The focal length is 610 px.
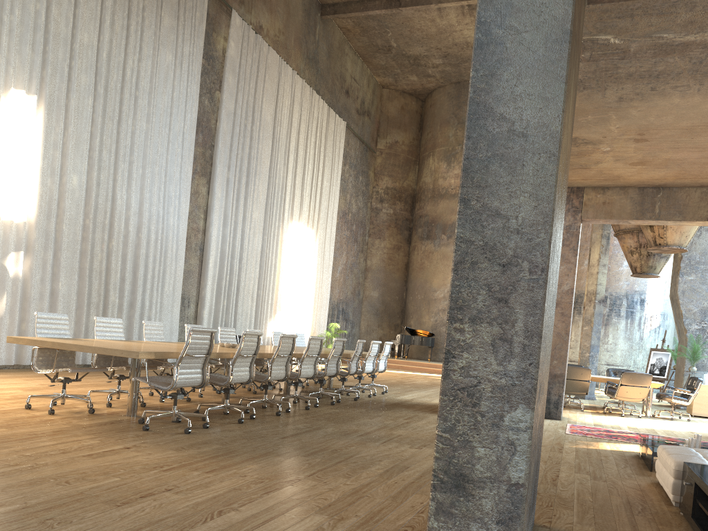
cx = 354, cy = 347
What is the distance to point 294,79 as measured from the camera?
1790 cm

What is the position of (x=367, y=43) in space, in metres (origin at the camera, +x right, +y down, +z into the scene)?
(0.48, -10.92, 21.79)

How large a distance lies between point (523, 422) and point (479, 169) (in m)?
1.20

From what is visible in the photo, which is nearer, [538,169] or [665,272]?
[538,169]

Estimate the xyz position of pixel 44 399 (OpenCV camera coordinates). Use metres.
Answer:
(-3.61, 0.61, 7.08)

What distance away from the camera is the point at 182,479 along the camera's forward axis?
162 inches

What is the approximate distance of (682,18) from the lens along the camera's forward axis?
4861 mm

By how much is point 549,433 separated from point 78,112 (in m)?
9.49

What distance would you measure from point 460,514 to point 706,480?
1983 mm

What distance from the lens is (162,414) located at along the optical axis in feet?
19.3

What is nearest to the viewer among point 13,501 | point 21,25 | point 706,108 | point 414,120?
point 13,501

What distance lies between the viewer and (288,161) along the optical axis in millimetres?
18056

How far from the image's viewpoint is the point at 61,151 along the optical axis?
10.5 m

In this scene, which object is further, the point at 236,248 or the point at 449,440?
the point at 236,248

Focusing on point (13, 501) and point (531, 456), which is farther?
point (13, 501)

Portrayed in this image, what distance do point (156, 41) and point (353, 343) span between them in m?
14.8

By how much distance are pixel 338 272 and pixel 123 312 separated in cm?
1174

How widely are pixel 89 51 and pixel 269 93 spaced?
656 cm

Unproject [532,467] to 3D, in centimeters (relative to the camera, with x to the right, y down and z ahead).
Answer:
(88, 60, 302)

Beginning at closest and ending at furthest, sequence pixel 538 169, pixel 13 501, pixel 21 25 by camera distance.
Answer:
pixel 538 169 → pixel 13 501 → pixel 21 25

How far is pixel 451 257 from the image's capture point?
79.5 feet

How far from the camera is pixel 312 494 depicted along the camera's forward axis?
160 inches

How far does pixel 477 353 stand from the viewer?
288 cm
